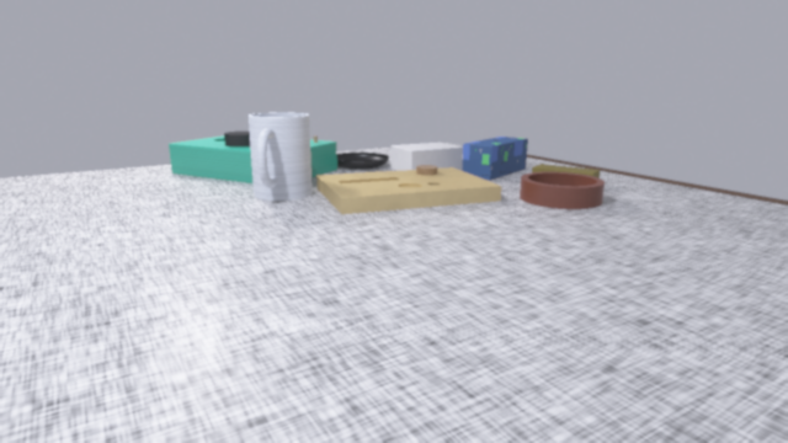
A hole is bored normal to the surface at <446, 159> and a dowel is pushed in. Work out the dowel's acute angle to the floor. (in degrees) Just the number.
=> 0
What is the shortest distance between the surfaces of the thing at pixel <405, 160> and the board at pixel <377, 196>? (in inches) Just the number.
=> 1.7
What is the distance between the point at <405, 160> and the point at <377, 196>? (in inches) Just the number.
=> 8.3
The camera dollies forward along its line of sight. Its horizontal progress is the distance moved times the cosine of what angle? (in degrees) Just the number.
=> 16
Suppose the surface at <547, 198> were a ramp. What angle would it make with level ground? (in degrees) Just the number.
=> 90
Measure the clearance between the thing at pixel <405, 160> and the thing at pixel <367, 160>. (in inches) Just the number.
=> 0.4
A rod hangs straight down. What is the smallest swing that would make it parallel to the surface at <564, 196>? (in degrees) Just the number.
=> 0
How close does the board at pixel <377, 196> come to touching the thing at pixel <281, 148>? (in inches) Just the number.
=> 0.4
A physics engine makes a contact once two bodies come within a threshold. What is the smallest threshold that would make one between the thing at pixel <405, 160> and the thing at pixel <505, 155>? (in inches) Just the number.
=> 0.9
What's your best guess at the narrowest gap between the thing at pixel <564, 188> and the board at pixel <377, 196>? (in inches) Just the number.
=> 1.0
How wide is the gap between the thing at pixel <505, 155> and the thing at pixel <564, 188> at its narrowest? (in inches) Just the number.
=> 3.0
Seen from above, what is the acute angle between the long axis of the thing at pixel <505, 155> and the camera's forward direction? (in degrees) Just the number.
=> 38
